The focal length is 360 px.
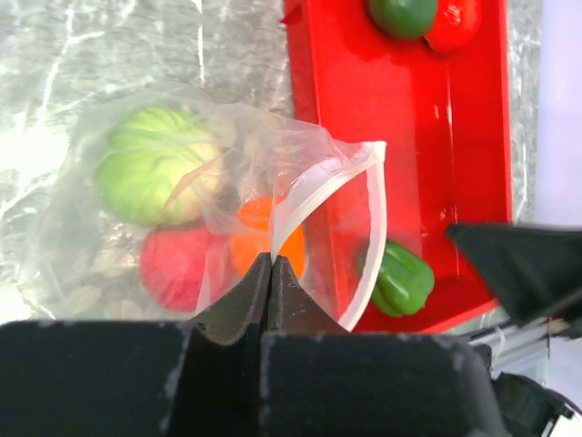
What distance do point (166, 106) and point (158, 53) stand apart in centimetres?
4.9

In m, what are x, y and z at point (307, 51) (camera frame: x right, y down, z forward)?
(0.017, -0.155, 0.325)

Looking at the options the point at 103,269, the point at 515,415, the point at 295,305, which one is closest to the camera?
the point at 295,305

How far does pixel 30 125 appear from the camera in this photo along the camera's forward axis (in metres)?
0.284

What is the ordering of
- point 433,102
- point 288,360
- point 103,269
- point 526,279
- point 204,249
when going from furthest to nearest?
1. point 433,102
2. point 103,269
3. point 204,249
4. point 526,279
5. point 288,360

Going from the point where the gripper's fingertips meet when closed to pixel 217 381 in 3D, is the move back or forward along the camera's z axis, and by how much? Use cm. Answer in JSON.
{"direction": "back", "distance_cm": 9.9}

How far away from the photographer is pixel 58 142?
29.4cm

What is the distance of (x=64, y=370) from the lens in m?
0.031

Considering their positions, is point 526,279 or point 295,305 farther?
point 526,279

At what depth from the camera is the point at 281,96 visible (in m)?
0.386

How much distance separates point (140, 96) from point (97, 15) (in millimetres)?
72

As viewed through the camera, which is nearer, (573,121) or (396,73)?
(396,73)

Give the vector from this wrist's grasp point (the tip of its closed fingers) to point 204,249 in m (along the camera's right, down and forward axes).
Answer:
(-0.062, 0.005, 0.135)

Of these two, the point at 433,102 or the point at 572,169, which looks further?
the point at 572,169

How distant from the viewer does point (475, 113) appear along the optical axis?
0.475m

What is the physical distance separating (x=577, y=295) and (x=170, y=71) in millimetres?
355

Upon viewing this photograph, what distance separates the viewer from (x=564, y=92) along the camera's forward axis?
625 millimetres

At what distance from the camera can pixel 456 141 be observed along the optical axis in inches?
19.89

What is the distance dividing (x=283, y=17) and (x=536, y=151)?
0.523 metres

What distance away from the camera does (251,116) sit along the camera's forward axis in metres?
0.369

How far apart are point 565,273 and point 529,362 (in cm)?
59.3

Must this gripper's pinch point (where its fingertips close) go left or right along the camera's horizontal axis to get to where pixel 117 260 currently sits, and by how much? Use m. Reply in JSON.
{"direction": "left", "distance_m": 0.150}

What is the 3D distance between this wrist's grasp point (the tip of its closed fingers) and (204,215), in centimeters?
15.1

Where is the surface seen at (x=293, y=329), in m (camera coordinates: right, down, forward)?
(0.001, 0.023, 0.076)

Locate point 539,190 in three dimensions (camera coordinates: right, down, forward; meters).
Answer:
(0.461, -0.055, 0.649)

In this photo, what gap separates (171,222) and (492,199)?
41.7 cm

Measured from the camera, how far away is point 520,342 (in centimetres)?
64.3
